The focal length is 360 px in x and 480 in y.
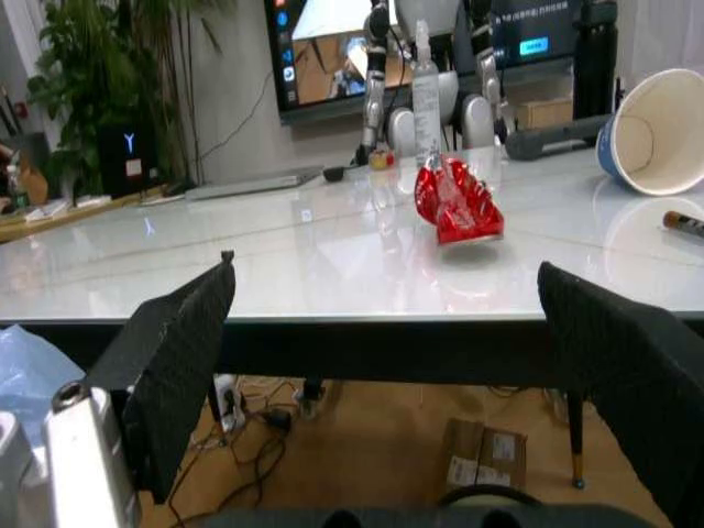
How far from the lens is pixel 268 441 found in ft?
4.541

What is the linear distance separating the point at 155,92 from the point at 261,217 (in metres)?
2.574

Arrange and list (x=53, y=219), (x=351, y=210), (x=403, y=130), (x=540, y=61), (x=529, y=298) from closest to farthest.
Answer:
(x=529, y=298), (x=351, y=210), (x=403, y=130), (x=53, y=219), (x=540, y=61)

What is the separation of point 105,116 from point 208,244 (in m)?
2.581

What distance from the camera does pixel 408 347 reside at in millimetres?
233

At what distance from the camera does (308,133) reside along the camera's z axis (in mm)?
2655

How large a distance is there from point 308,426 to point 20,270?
108.0cm

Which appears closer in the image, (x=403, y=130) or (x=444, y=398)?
(x=403, y=130)

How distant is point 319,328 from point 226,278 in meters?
0.135

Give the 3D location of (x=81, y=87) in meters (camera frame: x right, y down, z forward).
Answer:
(-1.826, -0.907, 2.376)

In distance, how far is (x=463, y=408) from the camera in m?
1.390

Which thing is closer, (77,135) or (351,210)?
(351,210)

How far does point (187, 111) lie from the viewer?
9.298 feet

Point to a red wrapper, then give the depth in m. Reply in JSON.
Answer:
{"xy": [458, 204], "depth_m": 0.287}

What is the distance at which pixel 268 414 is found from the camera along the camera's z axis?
1.482 m

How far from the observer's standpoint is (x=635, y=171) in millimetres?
403

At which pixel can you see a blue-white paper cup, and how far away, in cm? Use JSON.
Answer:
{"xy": [655, 133], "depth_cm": 37.6}

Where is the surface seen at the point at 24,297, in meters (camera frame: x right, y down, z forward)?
(-0.365, 0.027, 0.391)

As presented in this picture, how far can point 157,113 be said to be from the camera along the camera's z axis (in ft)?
8.421
